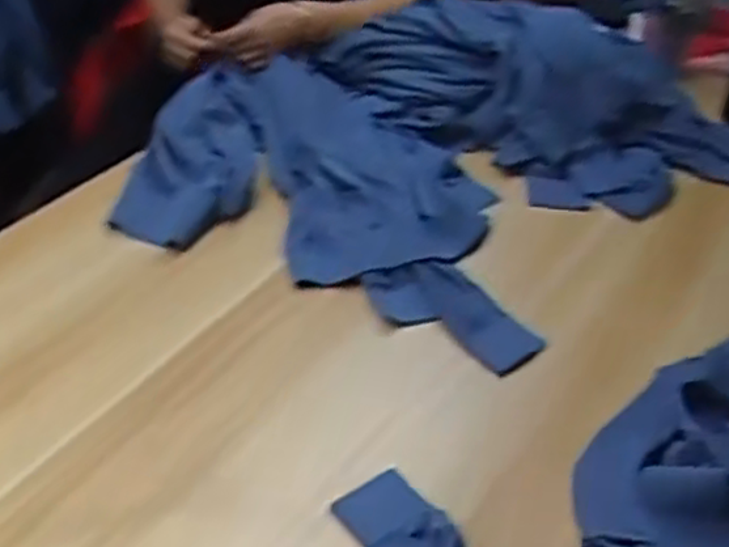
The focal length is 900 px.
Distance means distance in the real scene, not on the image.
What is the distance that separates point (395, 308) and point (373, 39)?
509mm

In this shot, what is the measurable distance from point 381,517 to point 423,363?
0.24 meters

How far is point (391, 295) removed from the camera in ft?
3.37

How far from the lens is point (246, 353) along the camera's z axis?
3.196 feet

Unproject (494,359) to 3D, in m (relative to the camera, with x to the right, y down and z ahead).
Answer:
(0.143, 0.095, 0.998)

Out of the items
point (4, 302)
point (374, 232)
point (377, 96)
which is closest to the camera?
point (4, 302)

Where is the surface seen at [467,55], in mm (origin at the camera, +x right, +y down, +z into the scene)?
(151, -318, 1325)

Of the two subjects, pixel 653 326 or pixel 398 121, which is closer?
pixel 653 326

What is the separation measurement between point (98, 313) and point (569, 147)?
0.68 meters

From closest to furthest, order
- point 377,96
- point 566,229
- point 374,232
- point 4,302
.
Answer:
1. point 4,302
2. point 374,232
3. point 566,229
4. point 377,96

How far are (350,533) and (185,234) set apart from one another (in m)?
0.46

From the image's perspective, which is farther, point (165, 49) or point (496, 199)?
point (165, 49)

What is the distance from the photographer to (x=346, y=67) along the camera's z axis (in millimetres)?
1347

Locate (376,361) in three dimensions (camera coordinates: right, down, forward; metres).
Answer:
(0.013, 0.098, 1.004)

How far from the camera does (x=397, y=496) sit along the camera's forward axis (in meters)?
0.81

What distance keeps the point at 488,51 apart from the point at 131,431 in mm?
772

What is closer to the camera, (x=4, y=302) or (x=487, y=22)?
(x=4, y=302)

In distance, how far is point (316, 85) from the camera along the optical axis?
1289 mm

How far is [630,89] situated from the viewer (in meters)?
1.38

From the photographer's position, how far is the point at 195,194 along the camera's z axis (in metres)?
1.09

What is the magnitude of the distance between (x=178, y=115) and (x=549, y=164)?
1.687ft

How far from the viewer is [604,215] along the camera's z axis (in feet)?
4.03

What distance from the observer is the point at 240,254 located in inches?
44.00
